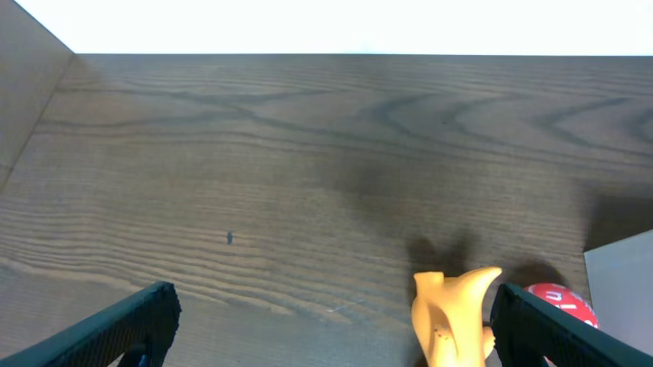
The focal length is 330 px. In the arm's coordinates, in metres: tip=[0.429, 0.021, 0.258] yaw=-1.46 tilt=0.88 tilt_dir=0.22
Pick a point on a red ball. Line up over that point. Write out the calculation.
Red ball: at (552, 292)
Where the gripper would land: (359, 322)
Offset right in the picture ≈ 0.163 m
Offset up in the picture ≈ 0.022 m
Picture right, in the arm's axes = (cos(yaw), sin(yaw)) = (cos(-1.46), sin(-1.46)) = (0.111, -0.994)
Picture up, in the arm's axes = (-sin(yaw), cos(yaw)) = (0.994, 0.111)
Move = offset right × picture right + offset up × picture up = 0.163 × (0.111, -0.994) + 0.022 × (0.994, 0.111) = (0.040, -0.160) m
Target = tip + move = (0.429, 0.021) + (0.040, -0.160) = (0.469, -0.139) m
Length of the move = √(0.040² + (-0.160)²) = 0.165 m
Lined up before moving (within 0.02 m)? 0.165 ≥ 0.02, so no
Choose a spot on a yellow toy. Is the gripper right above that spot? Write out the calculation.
Yellow toy: at (456, 342)
Where the gripper would land: (359, 322)
Offset right in the picture ≈ 0.079 m
Offset up in the picture ≈ -0.016 m
Picture right, in the arm's axes = (cos(yaw), sin(yaw)) = (cos(-1.46), sin(-1.46)) = (0.111, -0.994)
Picture up, in the arm's axes = (-sin(yaw), cos(yaw)) = (0.994, 0.111)
Move = offset right × picture right + offset up × picture up = 0.079 × (0.111, -0.994) + (-0.016) × (0.994, 0.111) = (-0.007, -0.080) m
Target = tip + move = (0.429, 0.021) + (-0.007, -0.080) = (0.422, -0.059) m
Length of the move = √((-0.007)² + (-0.080)²) = 0.080 m
Lined up (within 0.02 m)? 0.080 ≥ 0.02, so no
